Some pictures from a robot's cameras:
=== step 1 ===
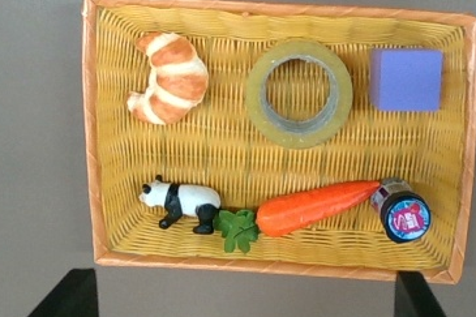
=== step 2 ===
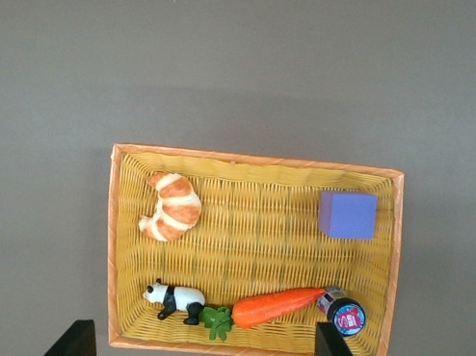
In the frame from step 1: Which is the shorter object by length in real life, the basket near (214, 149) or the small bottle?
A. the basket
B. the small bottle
B
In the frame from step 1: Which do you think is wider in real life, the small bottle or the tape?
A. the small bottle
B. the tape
B
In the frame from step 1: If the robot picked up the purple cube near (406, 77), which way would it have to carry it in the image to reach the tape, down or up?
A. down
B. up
A
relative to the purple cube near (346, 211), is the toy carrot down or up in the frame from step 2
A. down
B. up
A
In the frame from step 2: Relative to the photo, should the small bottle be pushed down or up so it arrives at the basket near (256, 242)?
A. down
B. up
B
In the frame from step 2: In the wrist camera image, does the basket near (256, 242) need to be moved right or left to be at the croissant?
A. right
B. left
B
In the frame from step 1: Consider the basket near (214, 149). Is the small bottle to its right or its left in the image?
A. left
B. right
B
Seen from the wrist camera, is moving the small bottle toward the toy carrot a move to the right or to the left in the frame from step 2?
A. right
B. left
B
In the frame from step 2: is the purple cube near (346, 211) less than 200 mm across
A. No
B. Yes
B
